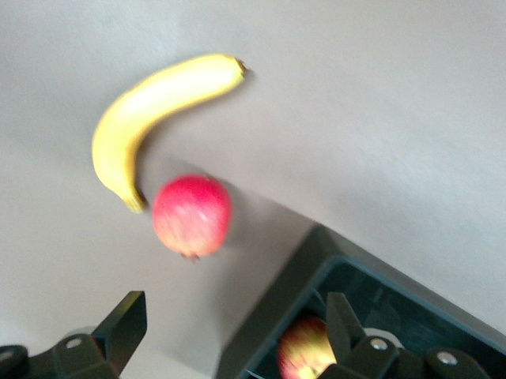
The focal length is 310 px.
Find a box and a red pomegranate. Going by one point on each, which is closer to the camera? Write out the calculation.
Box: at (341, 271), depth ≈ 35.9 cm
Red pomegranate: at (191, 215), depth ≈ 27.0 cm
Comparison: 27.0 < 35.9
Closer: red pomegranate
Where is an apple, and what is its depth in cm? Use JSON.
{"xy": [302, 352], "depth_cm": 32.2}
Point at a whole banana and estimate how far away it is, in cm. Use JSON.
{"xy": [151, 102], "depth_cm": 27.6}
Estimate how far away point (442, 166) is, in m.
0.326
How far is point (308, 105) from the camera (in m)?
0.312
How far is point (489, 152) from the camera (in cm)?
32.1
